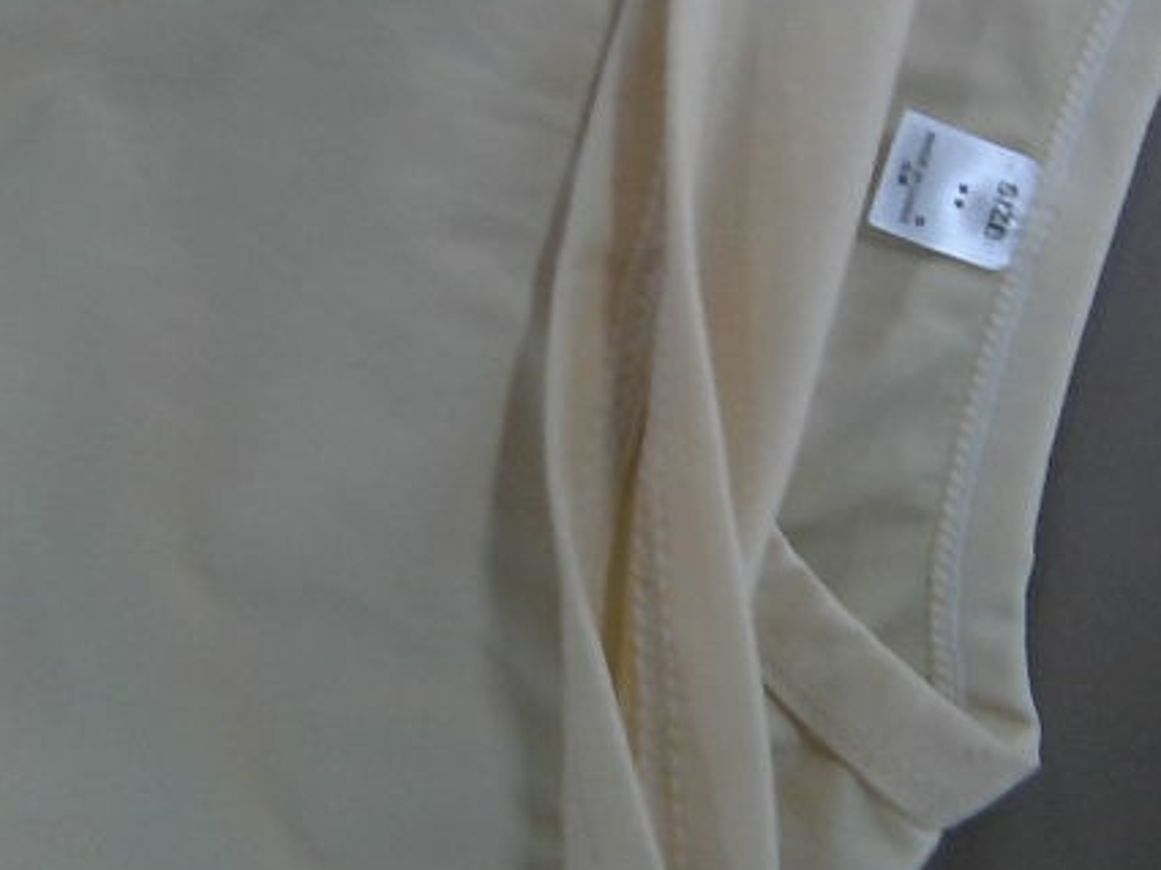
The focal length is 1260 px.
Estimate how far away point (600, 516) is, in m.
0.199
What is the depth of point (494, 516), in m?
0.201
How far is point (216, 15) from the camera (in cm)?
19.6
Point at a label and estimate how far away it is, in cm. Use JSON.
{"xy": [952, 192], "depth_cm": 21.5}
